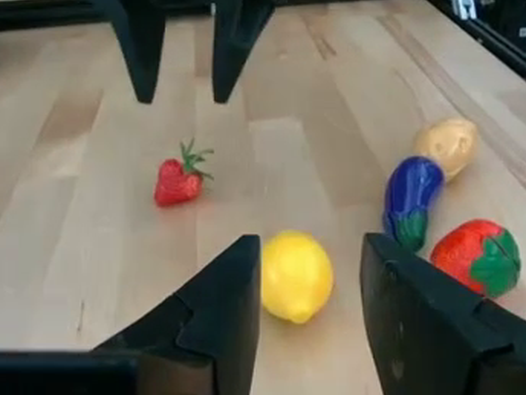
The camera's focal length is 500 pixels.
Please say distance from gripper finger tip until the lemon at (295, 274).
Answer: 146 mm
